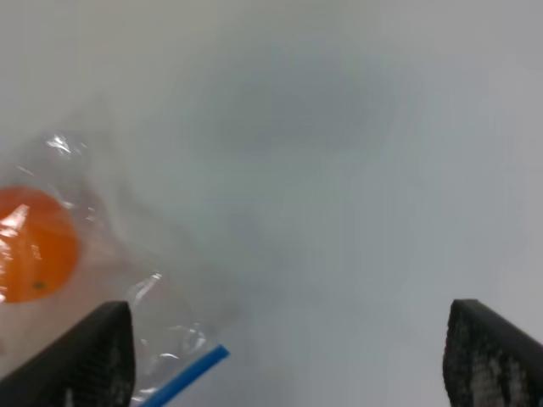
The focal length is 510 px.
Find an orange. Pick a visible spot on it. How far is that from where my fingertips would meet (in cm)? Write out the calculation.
Where the fingertips would meet: at (289, 338), depth ≈ 12.0 cm
Orange: at (34, 244), depth ≈ 33.5 cm
Forward = object depth − fingertip depth = 33.5 − 12.0 = 21.5 cm
Right of the fingertips ≈ -15.7 cm
Down from the fingertips ≈ -0.6 cm
Total distance = √(forward² + right² + down²) = √(21.5² + (-15.7)² + (-0.6)²) = 26.6 cm
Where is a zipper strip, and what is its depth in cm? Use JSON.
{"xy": [191, 373], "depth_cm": 32.5}
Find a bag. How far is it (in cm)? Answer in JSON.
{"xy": [120, 271], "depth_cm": 35.9}
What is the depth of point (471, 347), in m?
0.105
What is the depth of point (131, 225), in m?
0.371
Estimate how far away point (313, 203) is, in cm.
35.8
